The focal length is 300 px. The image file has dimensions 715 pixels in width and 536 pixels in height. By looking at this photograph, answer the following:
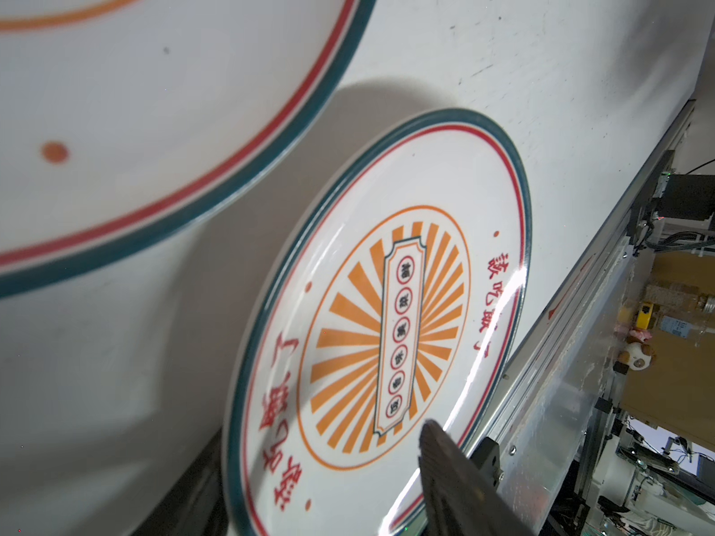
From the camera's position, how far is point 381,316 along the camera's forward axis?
4.64 inches

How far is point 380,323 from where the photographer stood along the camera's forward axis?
118 mm

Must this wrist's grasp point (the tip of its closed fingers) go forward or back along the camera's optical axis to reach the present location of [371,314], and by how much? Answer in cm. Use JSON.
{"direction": "forward", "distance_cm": 1.9}

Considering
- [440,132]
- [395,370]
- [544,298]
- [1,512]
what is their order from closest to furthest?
[1,512]
[440,132]
[395,370]
[544,298]

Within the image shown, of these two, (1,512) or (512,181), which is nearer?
(1,512)

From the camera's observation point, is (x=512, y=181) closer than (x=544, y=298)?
Yes

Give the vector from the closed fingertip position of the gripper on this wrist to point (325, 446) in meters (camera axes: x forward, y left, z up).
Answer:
(0.017, 0.002, -0.013)

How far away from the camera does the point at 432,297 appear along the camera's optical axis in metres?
0.141

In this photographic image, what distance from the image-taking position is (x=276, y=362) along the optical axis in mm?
83

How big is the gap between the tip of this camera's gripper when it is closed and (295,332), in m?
0.033

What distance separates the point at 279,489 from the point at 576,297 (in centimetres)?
40.5

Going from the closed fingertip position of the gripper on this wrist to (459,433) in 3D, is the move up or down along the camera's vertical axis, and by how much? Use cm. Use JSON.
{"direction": "down", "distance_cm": 4.4}

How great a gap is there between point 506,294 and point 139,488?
18.9 cm

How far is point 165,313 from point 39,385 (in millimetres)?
26

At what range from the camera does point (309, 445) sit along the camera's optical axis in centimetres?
10.5

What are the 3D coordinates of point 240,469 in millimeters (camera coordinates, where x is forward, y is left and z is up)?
(80, 32, -51)

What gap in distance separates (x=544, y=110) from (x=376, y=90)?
14.2cm

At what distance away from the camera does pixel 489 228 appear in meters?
0.156

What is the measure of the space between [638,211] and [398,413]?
20.79 inches

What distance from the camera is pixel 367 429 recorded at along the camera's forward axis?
12.9cm

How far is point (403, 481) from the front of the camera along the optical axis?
0.526ft

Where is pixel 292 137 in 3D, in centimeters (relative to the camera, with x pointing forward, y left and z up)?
(6.1, 1.4, 2.5)

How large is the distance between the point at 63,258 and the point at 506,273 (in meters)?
0.191

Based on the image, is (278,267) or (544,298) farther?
(544,298)

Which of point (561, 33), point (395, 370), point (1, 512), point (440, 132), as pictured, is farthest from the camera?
point (561, 33)

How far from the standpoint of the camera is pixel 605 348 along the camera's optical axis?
2.086 feet

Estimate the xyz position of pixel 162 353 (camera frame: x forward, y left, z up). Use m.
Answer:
(0.071, 0.049, -0.020)
